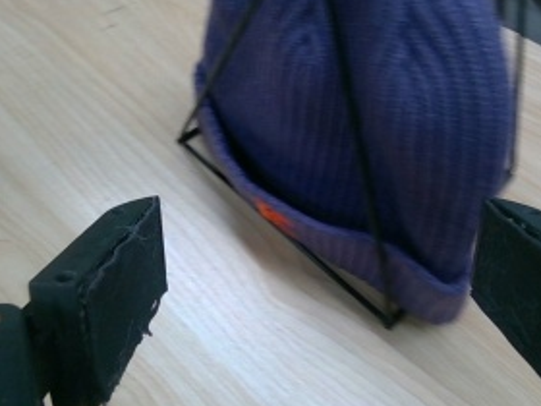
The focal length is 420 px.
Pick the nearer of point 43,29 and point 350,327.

point 350,327

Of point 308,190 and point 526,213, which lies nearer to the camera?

point 526,213

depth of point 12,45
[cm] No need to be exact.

about 36 centimetres

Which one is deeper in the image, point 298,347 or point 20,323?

point 298,347

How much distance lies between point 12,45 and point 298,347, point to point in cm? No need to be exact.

about 34 centimetres

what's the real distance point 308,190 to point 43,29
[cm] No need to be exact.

about 30 centimetres

